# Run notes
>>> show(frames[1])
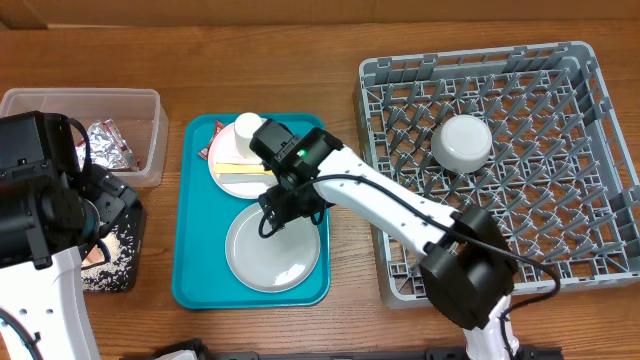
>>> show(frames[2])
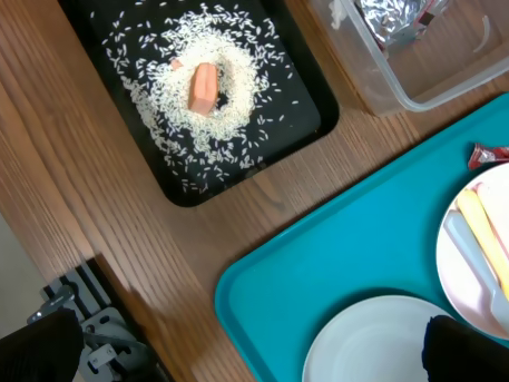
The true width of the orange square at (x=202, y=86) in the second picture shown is 25 millimetres.
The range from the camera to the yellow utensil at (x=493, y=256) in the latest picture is 373 millimetres.
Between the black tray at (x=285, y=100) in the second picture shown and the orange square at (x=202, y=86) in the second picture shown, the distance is 91 millimetres.
